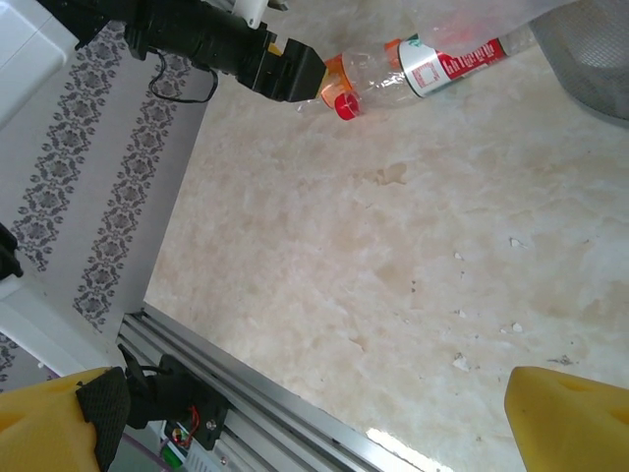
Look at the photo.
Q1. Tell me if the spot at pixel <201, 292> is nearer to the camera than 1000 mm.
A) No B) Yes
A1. B

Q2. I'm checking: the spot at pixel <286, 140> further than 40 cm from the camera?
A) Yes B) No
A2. A

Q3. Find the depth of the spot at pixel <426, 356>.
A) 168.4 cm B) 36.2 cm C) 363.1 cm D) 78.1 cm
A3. B

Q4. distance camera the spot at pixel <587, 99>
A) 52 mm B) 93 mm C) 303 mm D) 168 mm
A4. C

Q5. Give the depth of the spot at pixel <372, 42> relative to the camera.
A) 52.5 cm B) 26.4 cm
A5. A

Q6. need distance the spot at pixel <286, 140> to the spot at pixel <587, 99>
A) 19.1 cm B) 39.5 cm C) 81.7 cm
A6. B

